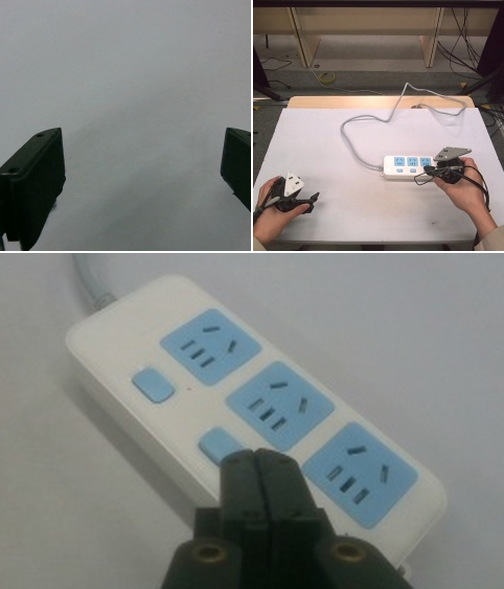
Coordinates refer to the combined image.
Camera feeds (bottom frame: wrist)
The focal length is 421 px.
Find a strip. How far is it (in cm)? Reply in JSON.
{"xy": [128, 340], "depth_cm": 18.6}
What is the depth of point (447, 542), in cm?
18.2
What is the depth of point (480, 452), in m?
0.204
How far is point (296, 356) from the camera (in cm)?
22.6
